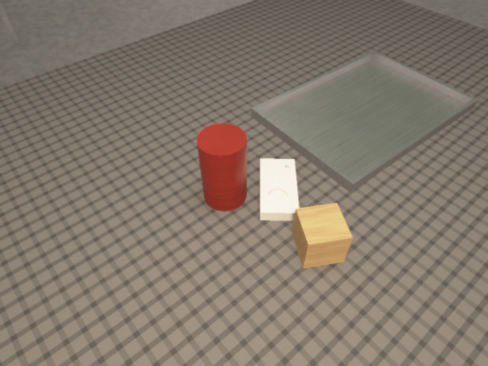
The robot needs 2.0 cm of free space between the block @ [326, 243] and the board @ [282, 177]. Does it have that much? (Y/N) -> N
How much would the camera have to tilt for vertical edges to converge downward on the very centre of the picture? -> 43 degrees
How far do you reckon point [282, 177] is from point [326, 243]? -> 9.7 cm
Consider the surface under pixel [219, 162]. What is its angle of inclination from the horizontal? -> 90 degrees
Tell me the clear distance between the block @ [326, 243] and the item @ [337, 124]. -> 5.1 cm
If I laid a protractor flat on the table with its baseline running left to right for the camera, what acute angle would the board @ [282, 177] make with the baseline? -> 88 degrees
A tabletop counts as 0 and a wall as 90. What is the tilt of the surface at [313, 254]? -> 90 degrees
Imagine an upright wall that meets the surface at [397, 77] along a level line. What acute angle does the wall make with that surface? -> 90 degrees
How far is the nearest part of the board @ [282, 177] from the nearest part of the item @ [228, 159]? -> 1.3 cm
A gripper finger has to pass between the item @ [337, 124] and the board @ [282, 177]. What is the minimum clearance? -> 2.0 cm
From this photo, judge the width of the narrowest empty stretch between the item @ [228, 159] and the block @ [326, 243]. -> 5.7 cm
